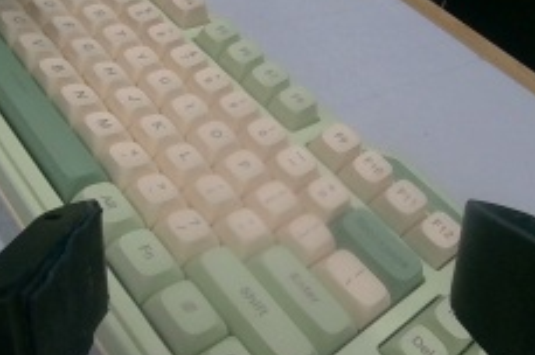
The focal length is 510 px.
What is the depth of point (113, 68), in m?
0.220
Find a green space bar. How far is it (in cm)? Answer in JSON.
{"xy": [59, 152], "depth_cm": 18.2}
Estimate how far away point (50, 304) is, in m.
0.073
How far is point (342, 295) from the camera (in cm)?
17.3
